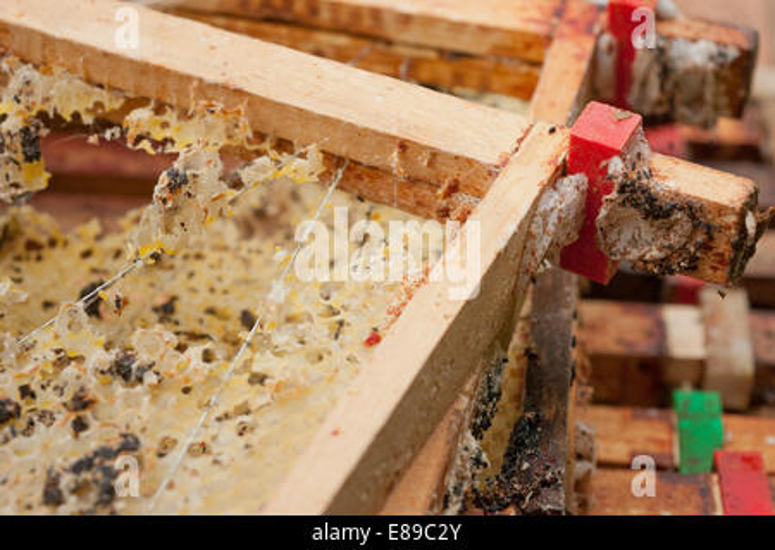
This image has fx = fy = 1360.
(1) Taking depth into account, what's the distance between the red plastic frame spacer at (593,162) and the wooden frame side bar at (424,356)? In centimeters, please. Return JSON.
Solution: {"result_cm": 6.8}
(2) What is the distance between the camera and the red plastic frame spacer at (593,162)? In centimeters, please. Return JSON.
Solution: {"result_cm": 31.8}
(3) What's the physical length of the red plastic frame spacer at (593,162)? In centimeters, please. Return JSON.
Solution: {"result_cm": 4.0}
